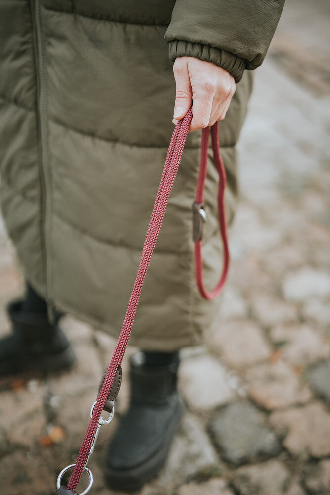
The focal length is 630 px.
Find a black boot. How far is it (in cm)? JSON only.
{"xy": [144, 426], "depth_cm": 120.2}
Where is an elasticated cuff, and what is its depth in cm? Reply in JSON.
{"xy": [208, 56], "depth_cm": 77.7}
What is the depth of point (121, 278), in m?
1.054
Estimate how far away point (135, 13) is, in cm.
84.7
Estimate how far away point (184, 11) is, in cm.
77.8
